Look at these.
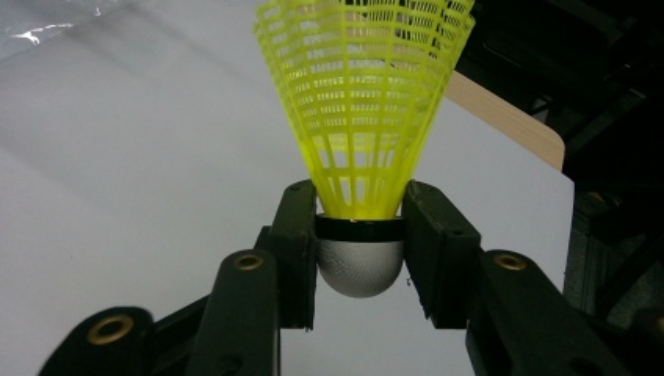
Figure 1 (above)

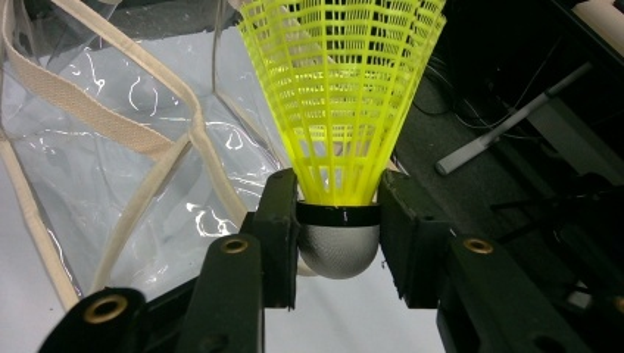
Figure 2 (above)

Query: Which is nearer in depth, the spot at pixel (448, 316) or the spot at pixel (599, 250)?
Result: The spot at pixel (448, 316)
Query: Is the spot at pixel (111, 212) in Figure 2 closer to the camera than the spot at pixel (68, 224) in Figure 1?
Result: No
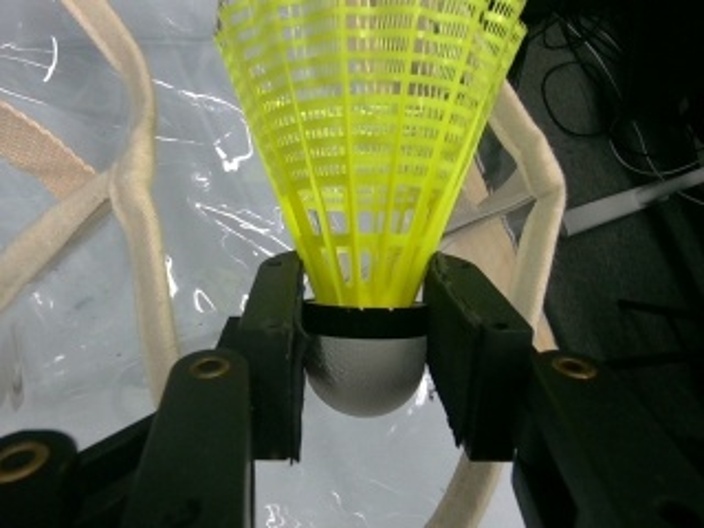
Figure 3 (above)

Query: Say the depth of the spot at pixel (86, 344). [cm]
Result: Approximately 25.3 cm
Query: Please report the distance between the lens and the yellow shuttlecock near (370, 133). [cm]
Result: Approximately 8.3 cm
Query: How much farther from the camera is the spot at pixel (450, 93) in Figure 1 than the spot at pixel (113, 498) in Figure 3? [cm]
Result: 36.5 cm
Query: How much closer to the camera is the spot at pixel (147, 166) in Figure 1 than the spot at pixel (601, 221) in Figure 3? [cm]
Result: 114.5 cm
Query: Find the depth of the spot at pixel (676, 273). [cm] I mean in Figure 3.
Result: Approximately 150.5 cm
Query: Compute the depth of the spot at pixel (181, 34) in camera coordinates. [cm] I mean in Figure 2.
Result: Approximately 45.8 cm
